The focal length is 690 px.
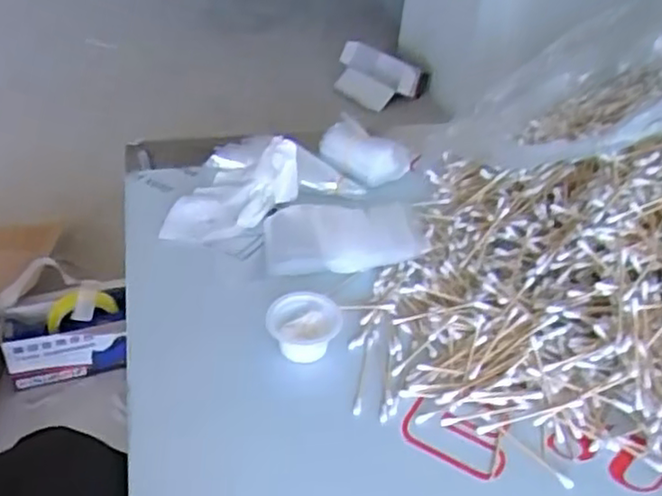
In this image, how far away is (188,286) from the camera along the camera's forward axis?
0.575 meters

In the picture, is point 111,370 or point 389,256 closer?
point 389,256

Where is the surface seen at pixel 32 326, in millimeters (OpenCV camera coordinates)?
(-438, 114, 1006)

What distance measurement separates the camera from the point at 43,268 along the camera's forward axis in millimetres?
1130

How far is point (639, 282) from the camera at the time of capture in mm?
472

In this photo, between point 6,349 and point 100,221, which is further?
point 100,221

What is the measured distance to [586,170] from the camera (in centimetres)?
58.9

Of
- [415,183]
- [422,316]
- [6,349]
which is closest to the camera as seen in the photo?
[422,316]

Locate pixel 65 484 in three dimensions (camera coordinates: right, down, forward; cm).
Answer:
(-16.5, 14.7, 42.5)

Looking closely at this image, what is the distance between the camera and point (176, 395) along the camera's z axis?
50.1cm

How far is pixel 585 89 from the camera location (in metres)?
0.711

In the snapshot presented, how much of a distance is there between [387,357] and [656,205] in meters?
0.223

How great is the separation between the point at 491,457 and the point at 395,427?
0.065 m

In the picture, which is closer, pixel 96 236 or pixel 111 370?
pixel 111 370

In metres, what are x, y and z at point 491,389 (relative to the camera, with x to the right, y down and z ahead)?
(0.111, 0.097, 0.473)

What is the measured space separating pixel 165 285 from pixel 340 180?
0.195 m

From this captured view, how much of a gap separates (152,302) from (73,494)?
0.588 ft

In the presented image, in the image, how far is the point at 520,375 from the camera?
1.563ft

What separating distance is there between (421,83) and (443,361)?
1.463 m

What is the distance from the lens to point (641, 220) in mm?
498

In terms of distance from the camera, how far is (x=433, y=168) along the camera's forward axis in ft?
2.296

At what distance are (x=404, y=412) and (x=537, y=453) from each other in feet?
0.293

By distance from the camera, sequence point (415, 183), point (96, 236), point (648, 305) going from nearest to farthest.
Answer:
point (648, 305), point (415, 183), point (96, 236)
